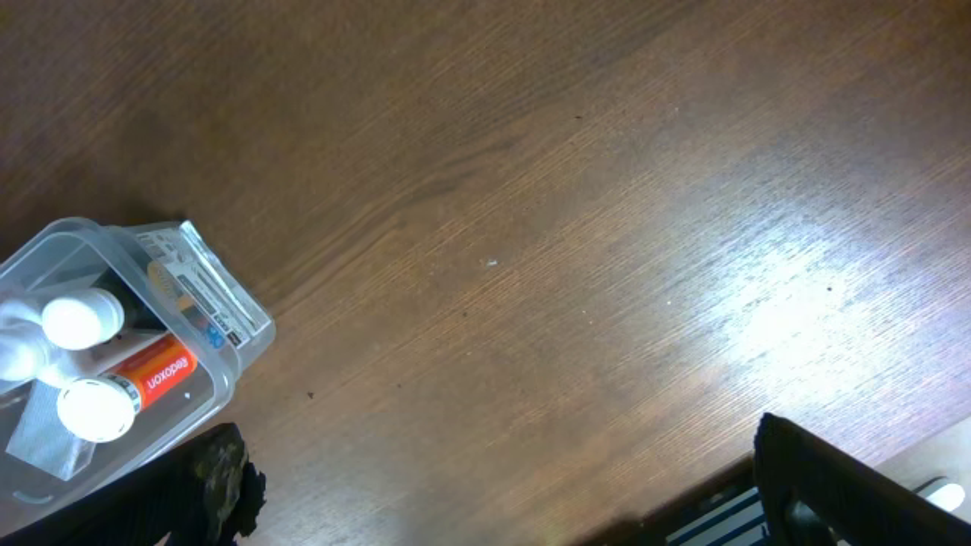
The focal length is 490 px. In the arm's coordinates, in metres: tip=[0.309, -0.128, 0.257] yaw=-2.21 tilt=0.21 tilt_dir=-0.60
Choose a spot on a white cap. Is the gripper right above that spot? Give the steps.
White cap: at (82, 317)
Spot straight below the gripper: (487, 239)
Error right in the picture ≈ -0.209 m
Error up in the picture ≈ -0.024 m
Picture right, in the arm's axes = (cos(yaw), sin(yaw)) = (cos(-2.21), sin(-2.21)) = (-0.597, -0.803)
Picture up, in the arm's axes = (-sin(yaw), cos(yaw)) = (0.803, -0.597)
Move = error right * picture right + error up * picture up = -0.209 * (-0.597, -0.803) + (-0.024) * (0.803, -0.597) = (0.106, 0.182) m
New position = tip + move = (0.309, -0.128) + (0.106, 0.182) = (0.415, 0.054) m
Length of the move = sqrt(0.106^2 + 0.182^2) = 0.211 m
Lined up (within 0.02 m)? 0.211 >= 0.02, so no
